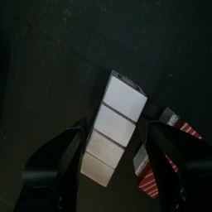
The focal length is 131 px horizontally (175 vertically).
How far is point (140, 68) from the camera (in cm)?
15.1
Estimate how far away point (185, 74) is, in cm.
15.0
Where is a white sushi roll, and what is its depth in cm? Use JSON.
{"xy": [116, 124], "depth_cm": 13.1}
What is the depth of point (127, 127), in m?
0.131
